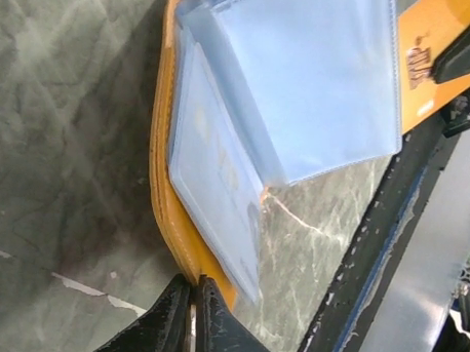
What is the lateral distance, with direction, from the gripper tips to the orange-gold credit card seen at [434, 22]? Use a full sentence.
Taken left-right from the claw, the orange-gold credit card seen at [434, 22] is located 86 mm to the right.
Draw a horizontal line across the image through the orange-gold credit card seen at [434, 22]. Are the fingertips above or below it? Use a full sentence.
In the image, the fingertips are below the orange-gold credit card seen at [434, 22].
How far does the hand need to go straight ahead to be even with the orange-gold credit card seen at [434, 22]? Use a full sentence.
Along the tool axis, the orange-gold credit card seen at [434, 22] sits beyond the tool tip by 81 mm.
